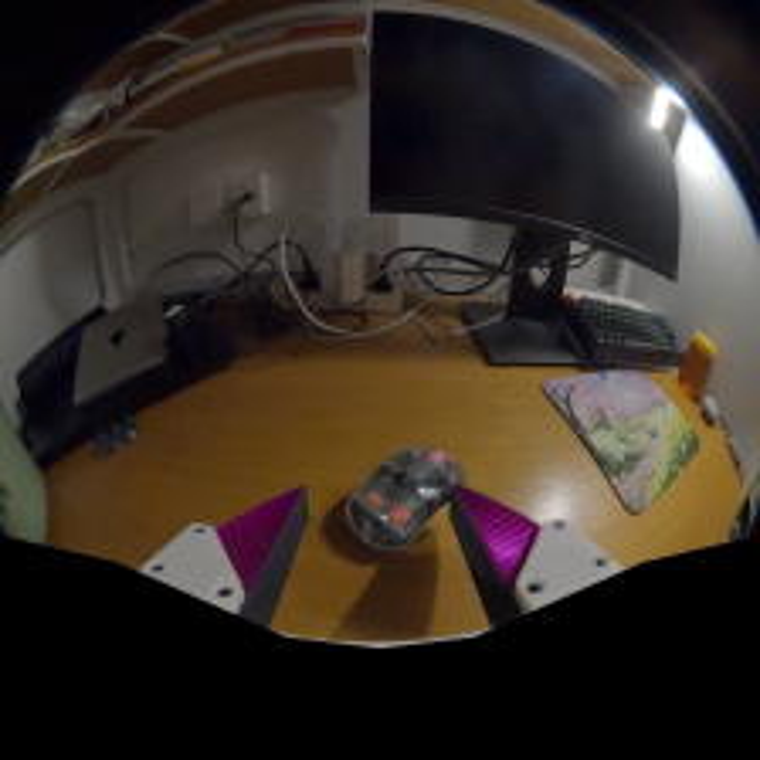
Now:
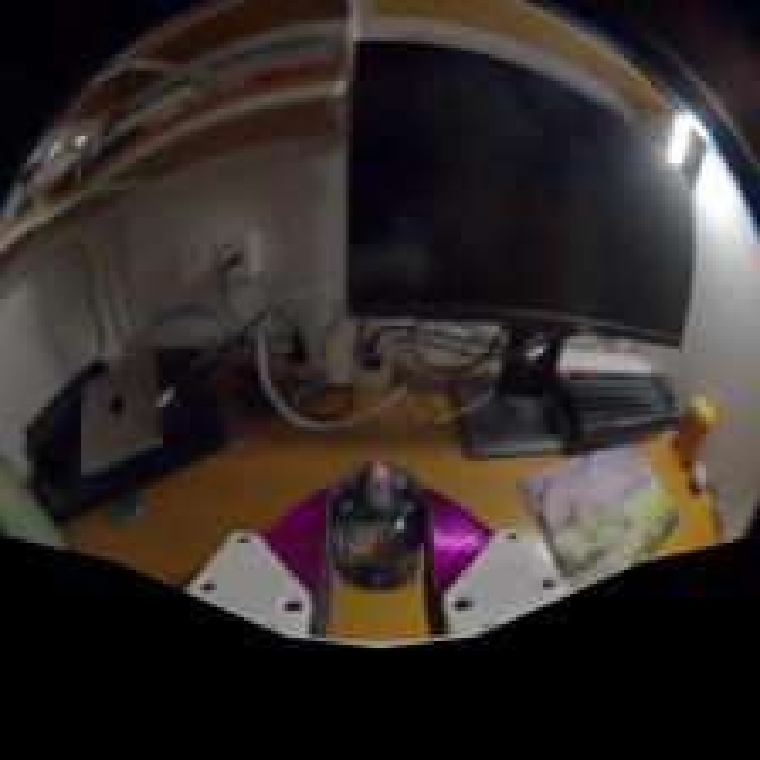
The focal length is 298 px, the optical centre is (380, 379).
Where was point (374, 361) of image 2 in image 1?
[386, 283]
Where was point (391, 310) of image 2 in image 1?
[412, 204]
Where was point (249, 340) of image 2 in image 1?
[255, 276]
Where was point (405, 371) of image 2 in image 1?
[415, 298]
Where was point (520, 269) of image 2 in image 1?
[525, 178]
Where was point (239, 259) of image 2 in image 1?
[251, 197]
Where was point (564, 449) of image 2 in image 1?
[580, 364]
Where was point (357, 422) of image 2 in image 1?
[372, 336]
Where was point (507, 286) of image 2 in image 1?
[515, 191]
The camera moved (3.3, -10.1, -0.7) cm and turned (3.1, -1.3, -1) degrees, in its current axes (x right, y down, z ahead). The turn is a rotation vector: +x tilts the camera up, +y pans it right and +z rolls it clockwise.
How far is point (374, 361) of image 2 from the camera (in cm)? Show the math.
Match in image 1: (386, 283)
Lens distortion: small
Without the rotation = (386, 283) rotated by (-3.1, 1.3, 1) degrees = (394, 301)
Disparity in y = 301 - 361 = -60 px
Pixels from centre = 301 - 379 = -78 px
Depth = (focal length * move down - pixels from centre * move ahead) / disparity = (298 * (-10.1) - (-78) * (-0.7)) / (-60) = (-3009.8 - 54.6) / (-60) = -3064.4 / (-60) = 51.1 cm
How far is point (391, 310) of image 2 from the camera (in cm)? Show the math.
Match in image 1: (412, 204)
Lens distortion: too large to triangulate
Depth by eye: about 29.3 cm
